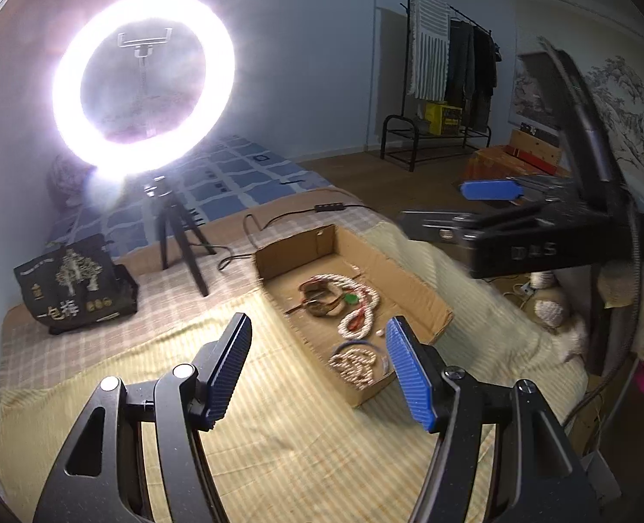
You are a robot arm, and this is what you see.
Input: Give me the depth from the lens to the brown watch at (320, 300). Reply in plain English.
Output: 400 mm.
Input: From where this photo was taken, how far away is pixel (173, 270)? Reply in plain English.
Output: Around 455 mm.
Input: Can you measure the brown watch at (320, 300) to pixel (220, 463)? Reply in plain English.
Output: About 270 mm apart.
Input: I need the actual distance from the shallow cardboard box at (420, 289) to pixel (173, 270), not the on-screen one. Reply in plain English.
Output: 432 mm
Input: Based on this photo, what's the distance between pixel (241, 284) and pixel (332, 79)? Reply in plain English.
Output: About 1841 mm.
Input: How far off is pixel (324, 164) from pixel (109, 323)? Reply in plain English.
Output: My estimate is 1779 mm.
